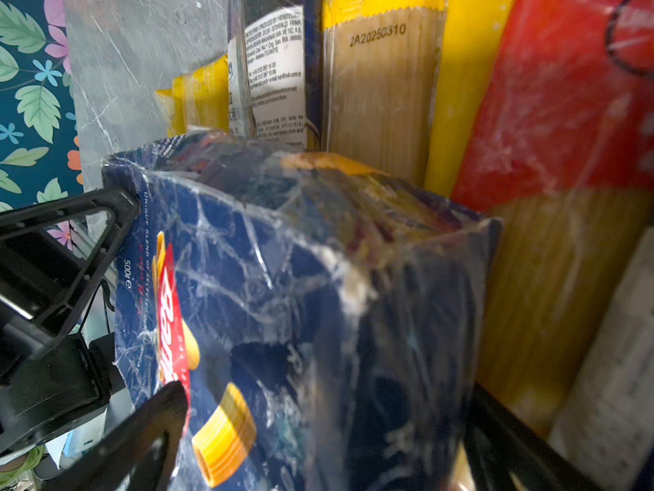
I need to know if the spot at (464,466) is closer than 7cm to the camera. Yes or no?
no
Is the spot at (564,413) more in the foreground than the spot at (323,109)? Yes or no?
yes
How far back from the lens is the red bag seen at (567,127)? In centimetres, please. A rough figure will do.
7cm
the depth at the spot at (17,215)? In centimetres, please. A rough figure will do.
13cm
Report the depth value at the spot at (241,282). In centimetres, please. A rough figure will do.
8cm
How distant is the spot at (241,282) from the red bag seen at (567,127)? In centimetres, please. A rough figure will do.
10cm
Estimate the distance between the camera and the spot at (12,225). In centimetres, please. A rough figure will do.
13cm
